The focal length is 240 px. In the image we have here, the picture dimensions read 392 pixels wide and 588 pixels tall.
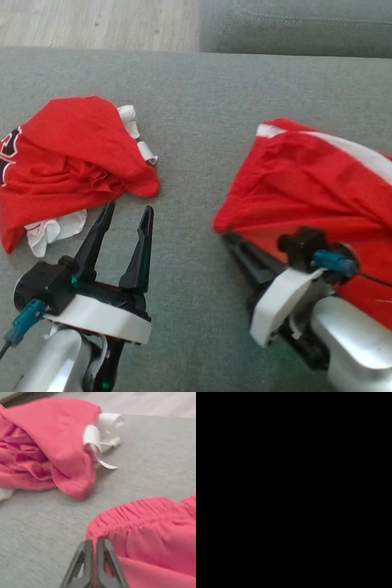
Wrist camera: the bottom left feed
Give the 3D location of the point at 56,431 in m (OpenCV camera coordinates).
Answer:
(-0.042, -0.057, 0.250)

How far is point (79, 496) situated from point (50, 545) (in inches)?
2.10

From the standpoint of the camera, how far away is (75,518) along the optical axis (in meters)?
0.20

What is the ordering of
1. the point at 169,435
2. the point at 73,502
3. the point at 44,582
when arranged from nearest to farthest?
the point at 44,582 → the point at 73,502 → the point at 169,435

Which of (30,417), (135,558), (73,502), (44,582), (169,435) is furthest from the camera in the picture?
(169,435)

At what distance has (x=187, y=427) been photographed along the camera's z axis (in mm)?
316

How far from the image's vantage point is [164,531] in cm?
12.4

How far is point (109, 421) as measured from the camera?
289mm

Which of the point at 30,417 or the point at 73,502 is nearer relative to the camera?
the point at 73,502

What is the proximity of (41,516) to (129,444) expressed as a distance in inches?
5.66

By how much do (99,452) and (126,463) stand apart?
0.136 feet

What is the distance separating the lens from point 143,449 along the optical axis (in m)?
0.28

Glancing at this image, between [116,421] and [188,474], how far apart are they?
115 mm

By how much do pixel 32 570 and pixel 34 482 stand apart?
10.3cm

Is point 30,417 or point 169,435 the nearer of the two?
point 30,417

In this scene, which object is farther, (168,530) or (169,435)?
(169,435)

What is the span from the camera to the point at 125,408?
156.7 centimetres

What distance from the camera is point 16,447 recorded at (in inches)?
9.98

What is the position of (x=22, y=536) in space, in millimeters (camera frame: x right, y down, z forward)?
(-65, 40, 203)

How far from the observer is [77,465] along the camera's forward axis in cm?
22.2

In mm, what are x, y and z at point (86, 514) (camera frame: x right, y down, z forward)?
(-10, 21, 205)

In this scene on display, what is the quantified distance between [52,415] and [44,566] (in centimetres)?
16.8

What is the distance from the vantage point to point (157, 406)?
57.50 inches
